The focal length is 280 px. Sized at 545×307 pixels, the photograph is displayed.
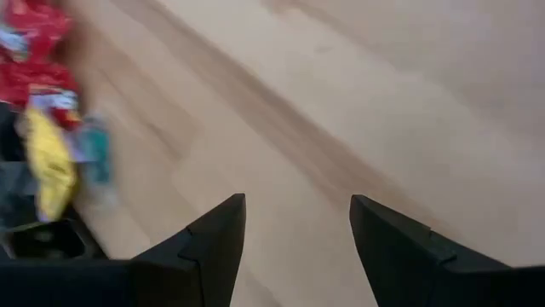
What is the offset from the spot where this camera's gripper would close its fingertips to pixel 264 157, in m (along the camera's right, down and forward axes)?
(-0.015, -0.018, 0.050)

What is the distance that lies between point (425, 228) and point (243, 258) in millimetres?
117

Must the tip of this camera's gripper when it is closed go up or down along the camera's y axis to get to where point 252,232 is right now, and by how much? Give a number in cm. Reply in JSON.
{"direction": "down", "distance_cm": 2.7}

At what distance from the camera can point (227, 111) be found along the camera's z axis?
169 mm

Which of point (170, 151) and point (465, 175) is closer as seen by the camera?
point (465, 175)

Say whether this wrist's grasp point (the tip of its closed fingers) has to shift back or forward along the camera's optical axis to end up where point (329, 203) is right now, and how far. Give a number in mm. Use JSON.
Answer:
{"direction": "forward", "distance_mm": 35}

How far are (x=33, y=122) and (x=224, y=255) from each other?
23.0 cm

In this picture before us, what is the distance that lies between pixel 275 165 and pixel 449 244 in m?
0.10

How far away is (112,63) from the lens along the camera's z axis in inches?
8.29

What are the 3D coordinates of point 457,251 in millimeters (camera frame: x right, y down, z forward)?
(42, 22, 63)

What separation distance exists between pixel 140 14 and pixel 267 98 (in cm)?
12.2

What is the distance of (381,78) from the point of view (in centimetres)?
13.2

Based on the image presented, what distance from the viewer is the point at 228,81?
168mm

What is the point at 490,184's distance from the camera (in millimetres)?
116

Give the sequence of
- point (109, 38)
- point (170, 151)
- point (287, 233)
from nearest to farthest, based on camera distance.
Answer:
1. point (287, 233)
2. point (170, 151)
3. point (109, 38)

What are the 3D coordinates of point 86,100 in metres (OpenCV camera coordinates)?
(-0.153, -0.046, 0.225)

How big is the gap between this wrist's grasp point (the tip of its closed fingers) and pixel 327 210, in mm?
41

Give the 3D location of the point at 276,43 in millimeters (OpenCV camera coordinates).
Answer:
(2, -63, 154)

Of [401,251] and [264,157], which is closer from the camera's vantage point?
[401,251]

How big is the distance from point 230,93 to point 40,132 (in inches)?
6.31

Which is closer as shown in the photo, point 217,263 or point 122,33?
point 217,263

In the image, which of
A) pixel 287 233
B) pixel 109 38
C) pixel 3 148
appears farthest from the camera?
pixel 3 148

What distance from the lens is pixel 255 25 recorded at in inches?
6.28

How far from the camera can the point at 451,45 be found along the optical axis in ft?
0.39

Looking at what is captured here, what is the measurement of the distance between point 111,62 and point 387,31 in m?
0.20

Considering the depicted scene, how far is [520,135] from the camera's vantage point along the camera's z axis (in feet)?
0.36

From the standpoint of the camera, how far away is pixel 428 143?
125mm
